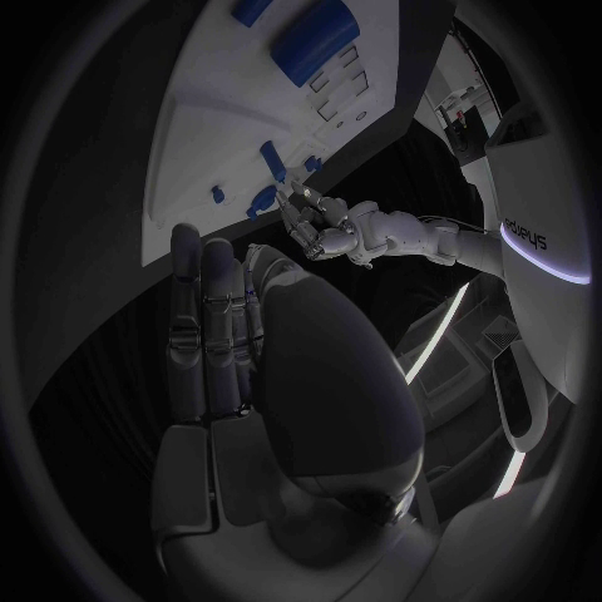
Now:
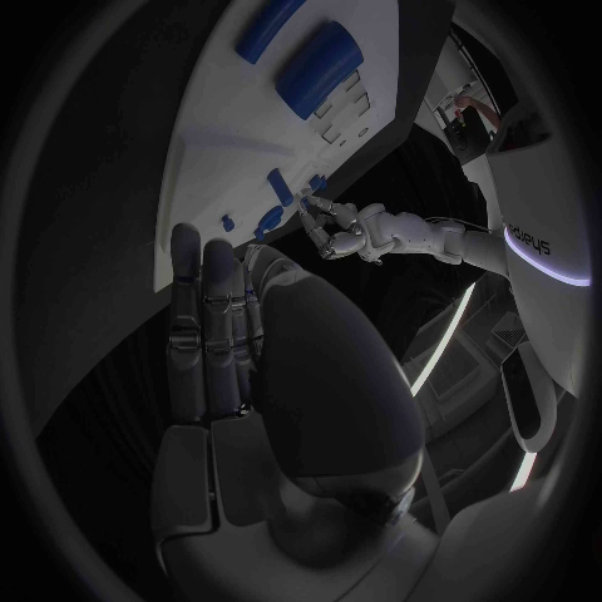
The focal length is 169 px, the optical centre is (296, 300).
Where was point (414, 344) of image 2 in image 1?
[405, 339]
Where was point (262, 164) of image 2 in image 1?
[255, 135]
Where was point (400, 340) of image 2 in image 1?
[391, 335]
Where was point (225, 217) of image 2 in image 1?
[215, 188]
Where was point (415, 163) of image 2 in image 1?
[414, 160]
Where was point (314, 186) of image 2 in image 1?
[309, 168]
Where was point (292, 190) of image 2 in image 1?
[287, 167]
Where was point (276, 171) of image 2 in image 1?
[270, 144]
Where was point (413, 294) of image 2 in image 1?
[406, 289]
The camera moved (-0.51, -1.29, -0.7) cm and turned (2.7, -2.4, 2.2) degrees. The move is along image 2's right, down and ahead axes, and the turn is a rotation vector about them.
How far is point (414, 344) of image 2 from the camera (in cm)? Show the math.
Same point in image 1: (405, 339)
Lens distortion: too large to triangulate
Estimated depth ≈ 249.2 cm
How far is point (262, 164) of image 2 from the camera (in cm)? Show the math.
Same point in image 1: (255, 135)
Lens distortion: too large to triangulate
Estimated depth ≈ 15.3 cm
